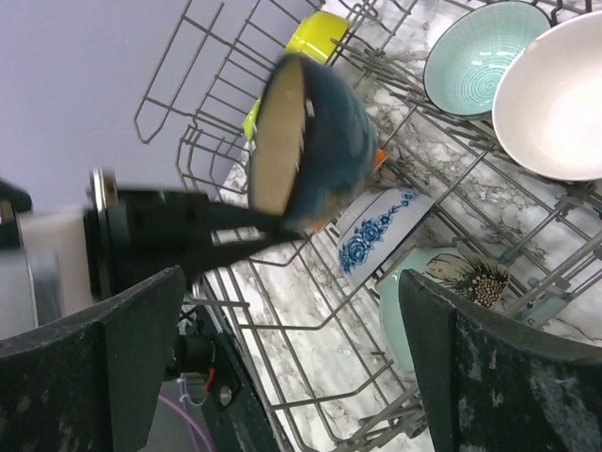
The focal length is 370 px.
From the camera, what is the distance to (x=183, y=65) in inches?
25.50

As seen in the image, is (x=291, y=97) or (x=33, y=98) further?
(x=33, y=98)

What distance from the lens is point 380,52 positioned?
1.650 ft

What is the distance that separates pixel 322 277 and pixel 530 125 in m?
0.313

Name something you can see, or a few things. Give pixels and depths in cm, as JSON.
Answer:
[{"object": "blue-patterned white bowl", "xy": [376, 231], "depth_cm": 31.4}, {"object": "plain white bowl", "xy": [564, 104], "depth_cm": 29.7}, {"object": "ribbed pale teal bowl", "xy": [484, 47], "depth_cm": 36.3}]

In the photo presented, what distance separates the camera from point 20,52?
530 mm

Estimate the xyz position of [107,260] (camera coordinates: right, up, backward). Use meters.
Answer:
(-0.100, -0.016, -0.187)

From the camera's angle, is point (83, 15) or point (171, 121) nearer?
point (83, 15)

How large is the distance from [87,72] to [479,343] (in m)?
0.690

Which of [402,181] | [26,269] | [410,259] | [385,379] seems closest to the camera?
[26,269]

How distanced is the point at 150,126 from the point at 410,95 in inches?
18.35

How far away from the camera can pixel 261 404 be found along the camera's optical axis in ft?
1.778

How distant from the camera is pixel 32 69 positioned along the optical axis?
547 millimetres

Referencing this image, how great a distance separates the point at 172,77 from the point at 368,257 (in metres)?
0.529

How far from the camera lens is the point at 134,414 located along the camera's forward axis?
4.15 inches

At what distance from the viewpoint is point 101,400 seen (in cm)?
8.9

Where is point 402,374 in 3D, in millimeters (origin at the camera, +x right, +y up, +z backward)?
(109, -161, -406)

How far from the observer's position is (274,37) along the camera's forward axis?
699mm
